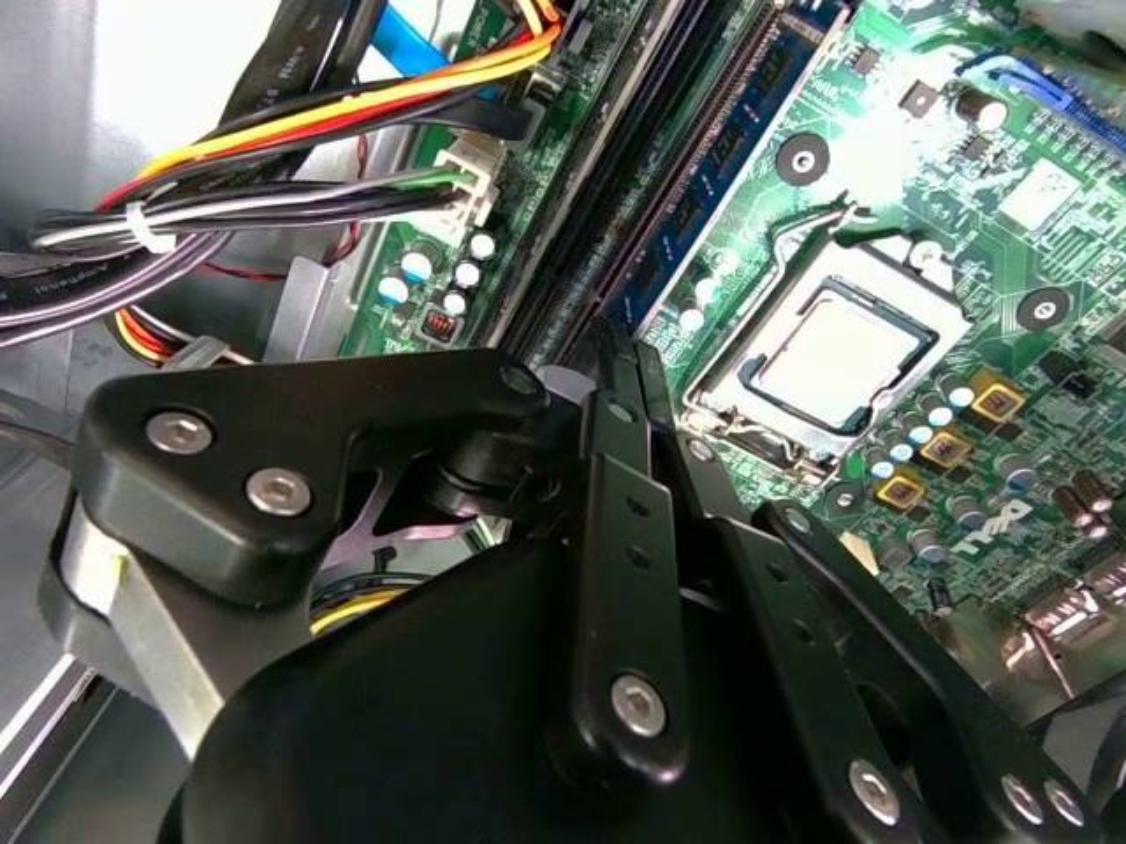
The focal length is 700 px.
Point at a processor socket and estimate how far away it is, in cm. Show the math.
Pixel: (850, 326)
Edge pixels: (732, 442), (909, 265)
Apparent size = √((909 - 732)² + (442 - 265)²) = 250 px
True size ≈ 6.6 cm
Distance = focal length × true size / apparent size = 700 × 6.6 / 250 = 18.5 cm
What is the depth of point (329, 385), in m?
0.094
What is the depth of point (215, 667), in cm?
6.7
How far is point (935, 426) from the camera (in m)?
0.192
